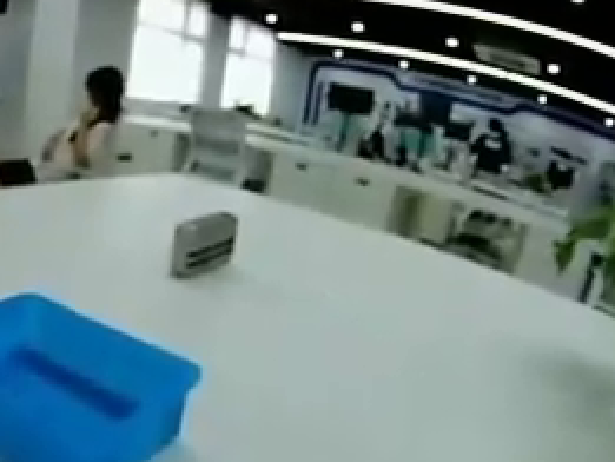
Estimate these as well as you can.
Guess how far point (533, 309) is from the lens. 2.7 feet.
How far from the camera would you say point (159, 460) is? 0.9 feet.
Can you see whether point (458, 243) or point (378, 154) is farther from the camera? Point (378, 154).
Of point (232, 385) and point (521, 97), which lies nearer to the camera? Point (232, 385).
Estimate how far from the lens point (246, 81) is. 18.5 feet.
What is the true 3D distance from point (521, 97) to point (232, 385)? 18.6 feet.
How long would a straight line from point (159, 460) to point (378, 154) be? 19.1 feet.
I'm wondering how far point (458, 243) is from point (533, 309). 12.5 feet.
